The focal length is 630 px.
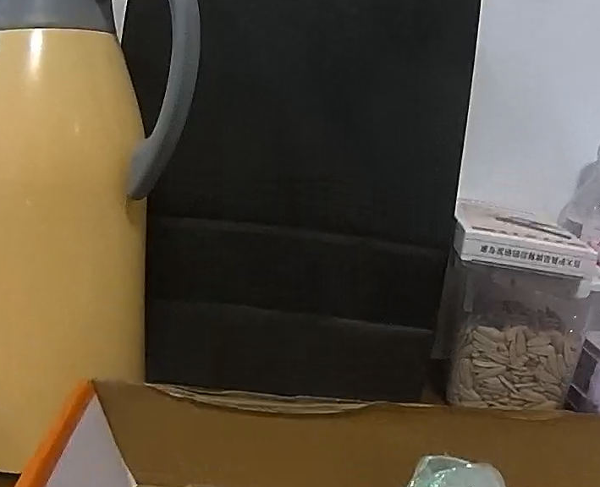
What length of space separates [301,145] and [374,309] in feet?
0.430

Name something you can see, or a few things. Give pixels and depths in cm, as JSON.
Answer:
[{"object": "open cardboard box", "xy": [374, 450], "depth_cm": 31.9}, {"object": "black paper bag", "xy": [314, 171], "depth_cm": 45.2}, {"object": "yellow thermos jug", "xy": [35, 248], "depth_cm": 30.8}]

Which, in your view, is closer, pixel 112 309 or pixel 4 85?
pixel 4 85

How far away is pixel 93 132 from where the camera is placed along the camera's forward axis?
31.6 cm

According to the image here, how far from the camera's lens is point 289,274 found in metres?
0.464

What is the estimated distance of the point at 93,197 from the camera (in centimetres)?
31.9

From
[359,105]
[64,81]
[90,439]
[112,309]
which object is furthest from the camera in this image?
[359,105]

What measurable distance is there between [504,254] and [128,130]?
25.0 cm

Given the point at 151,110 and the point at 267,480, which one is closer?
the point at 267,480

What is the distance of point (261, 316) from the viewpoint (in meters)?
0.467

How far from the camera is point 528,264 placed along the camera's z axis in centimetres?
41.1

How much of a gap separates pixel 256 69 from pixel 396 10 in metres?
0.107

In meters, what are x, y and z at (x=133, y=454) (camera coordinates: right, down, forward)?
(-0.090, 0.110, 0.315)

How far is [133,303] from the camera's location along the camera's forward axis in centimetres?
36.3

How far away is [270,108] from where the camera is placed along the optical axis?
44.8 centimetres

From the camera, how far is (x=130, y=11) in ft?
1.442

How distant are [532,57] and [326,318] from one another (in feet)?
1.000

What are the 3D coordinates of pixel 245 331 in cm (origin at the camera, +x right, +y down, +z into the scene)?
(-4.1, 6.5, 47.0)
